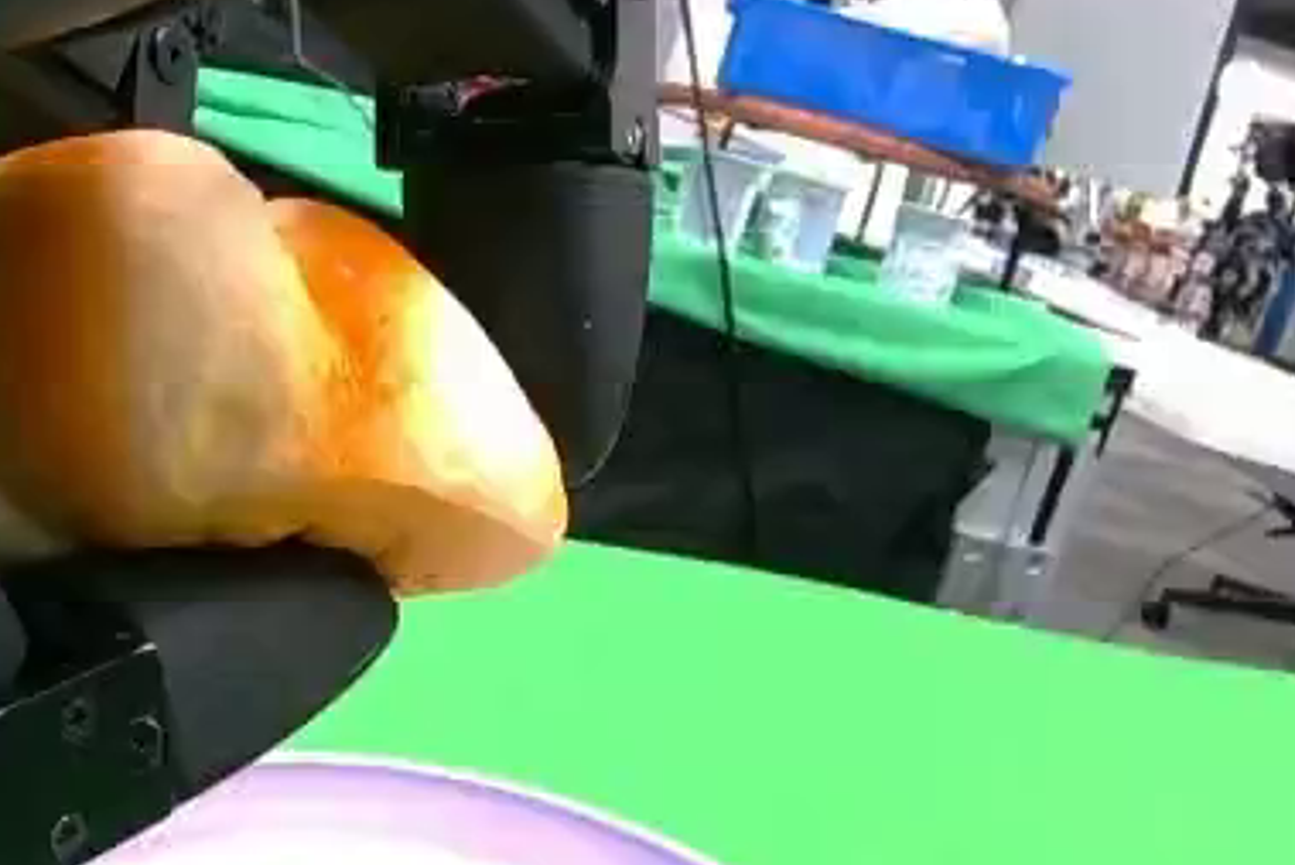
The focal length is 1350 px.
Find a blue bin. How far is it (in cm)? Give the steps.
Position in the image: (855, 83)
Edge pixels: (730, 38), (1050, 125)
Span in the image = sqrt((1050 - 730)**2 + (125 - 38)**2) = 332 px
Physical span ~ 22.4 cm
Depth = focal length * physical span / span in the image = 1350 * 22.4 / 332 = 91.1 cm
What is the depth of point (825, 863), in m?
0.330
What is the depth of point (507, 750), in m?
0.348
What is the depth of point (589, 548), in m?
0.527
